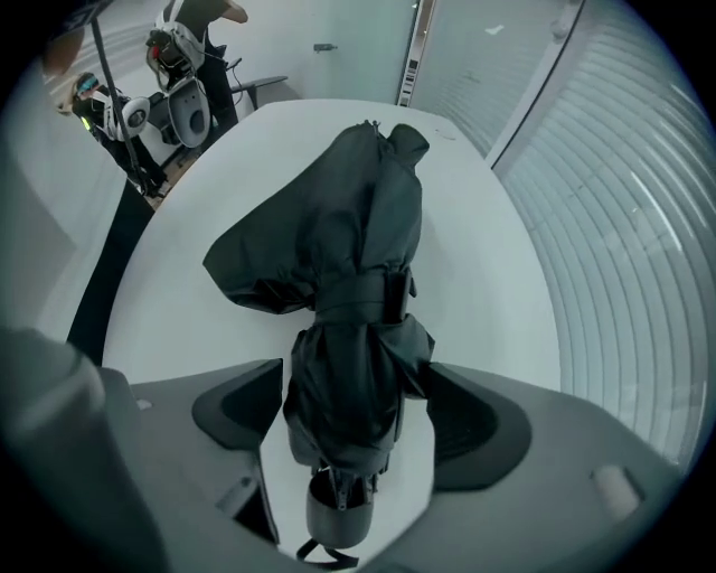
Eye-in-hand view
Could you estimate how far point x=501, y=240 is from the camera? 0.202 meters or so.
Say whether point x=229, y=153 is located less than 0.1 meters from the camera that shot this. nope
